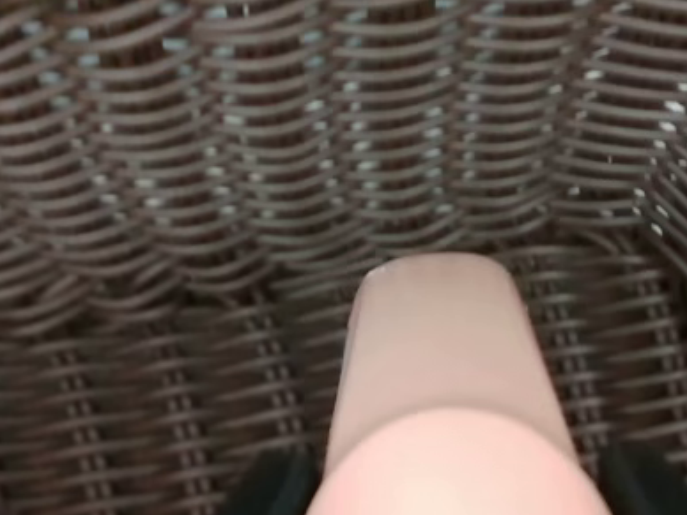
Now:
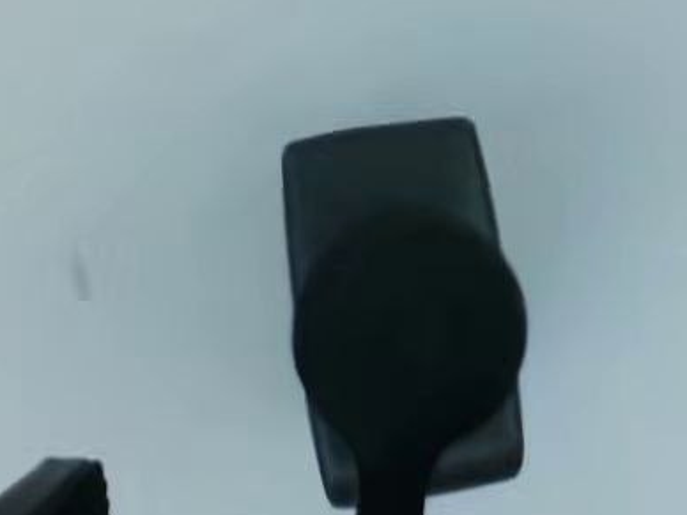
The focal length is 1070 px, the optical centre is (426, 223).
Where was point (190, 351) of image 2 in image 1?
out of view
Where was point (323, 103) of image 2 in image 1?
out of view
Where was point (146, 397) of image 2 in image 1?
out of view
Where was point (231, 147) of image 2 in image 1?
out of view
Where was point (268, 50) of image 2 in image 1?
out of view
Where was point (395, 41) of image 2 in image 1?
out of view
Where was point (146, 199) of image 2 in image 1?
out of view
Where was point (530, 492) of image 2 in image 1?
out of view
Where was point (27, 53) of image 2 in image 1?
out of view
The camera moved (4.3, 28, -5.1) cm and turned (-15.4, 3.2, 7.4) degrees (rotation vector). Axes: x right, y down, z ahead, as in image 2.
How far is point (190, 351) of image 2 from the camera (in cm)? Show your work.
Same point in image 1: out of view, so can't triangulate
Depth by eye ≈ 27.3 cm
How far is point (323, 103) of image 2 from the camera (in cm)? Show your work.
Same point in image 1: out of view, so can't triangulate
Depth by eye ≈ 27.8 cm
